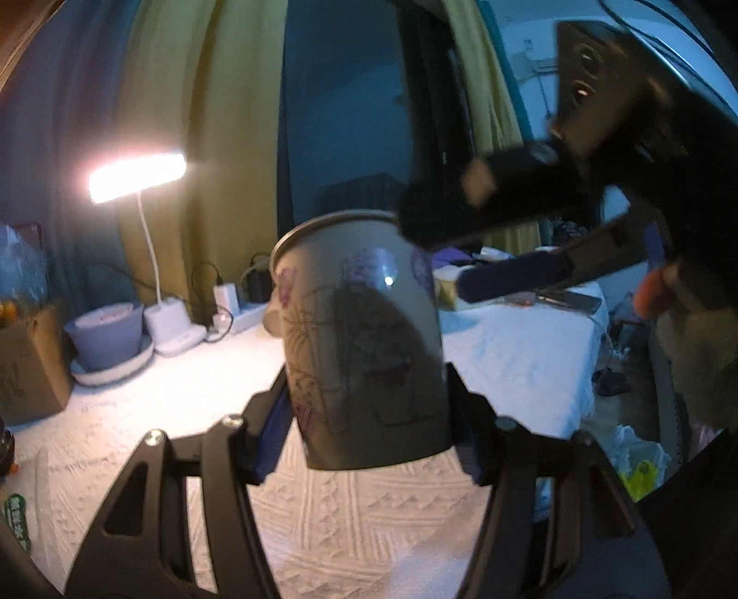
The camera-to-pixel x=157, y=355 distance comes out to 37.9 centimeters.
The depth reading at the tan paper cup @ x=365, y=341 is 7.9 centimeters.
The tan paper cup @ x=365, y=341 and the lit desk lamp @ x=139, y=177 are 40.1 centimeters apart.
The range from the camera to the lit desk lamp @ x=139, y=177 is 26.5 centimeters.
